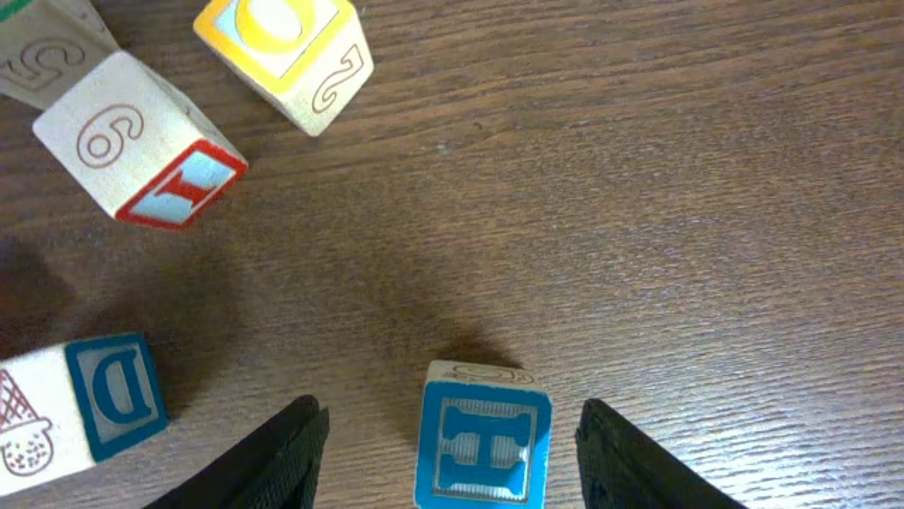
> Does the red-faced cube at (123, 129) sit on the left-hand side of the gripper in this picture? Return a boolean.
true
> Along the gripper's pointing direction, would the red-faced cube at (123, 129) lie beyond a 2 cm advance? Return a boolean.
true
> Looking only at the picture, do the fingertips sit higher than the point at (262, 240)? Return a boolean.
false
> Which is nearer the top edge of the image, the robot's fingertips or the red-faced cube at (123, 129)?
the red-faced cube at (123, 129)
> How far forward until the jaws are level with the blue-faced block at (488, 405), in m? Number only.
0.008
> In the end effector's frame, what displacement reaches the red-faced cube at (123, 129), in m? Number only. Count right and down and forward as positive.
(-0.079, -0.053, 0.040)
